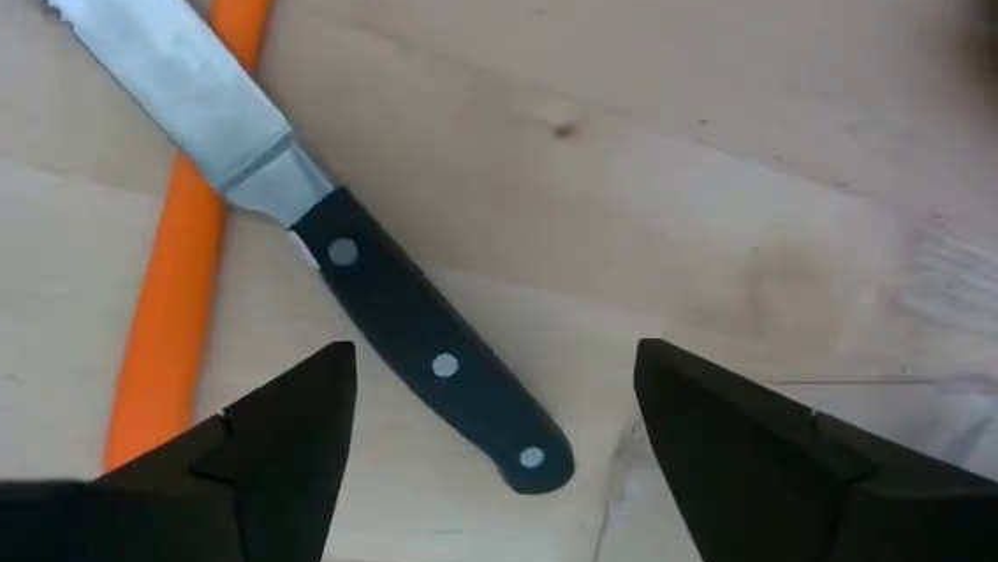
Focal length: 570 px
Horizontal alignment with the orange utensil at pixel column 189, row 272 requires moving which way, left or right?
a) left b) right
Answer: a
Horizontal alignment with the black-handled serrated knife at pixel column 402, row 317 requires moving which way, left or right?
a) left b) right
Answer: a
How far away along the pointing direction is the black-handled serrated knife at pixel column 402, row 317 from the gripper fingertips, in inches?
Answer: 0.7 inches.
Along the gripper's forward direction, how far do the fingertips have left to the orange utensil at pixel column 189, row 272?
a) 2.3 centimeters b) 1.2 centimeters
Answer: a
